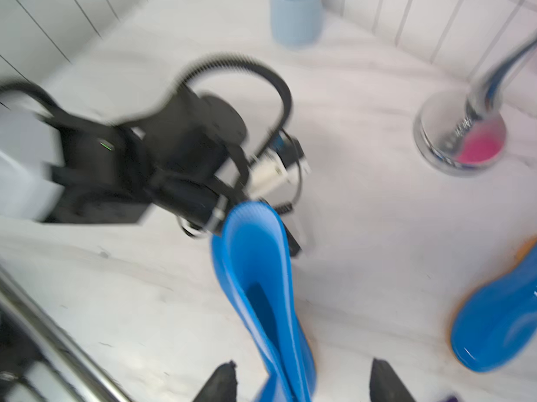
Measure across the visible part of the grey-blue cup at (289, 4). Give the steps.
Real size ≈ 9.5 cm
Edge pixels: (270, 5), (321, 4)
Apparent size = sqrt((321 - 270)^2 + (5 - 4)^2) = 51 px
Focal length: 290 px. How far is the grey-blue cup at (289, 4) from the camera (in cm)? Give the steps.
Distance = focal length * real size / apparent size = 290 * 9.5 / 51 = 54.0 cm
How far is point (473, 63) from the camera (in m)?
0.52
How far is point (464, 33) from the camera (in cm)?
49.6
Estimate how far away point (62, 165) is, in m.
0.21
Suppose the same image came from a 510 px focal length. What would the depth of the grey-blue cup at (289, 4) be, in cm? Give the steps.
Distance = focal length * real size / apparent size = 510 * 9.5 / 51 = 95.0 cm
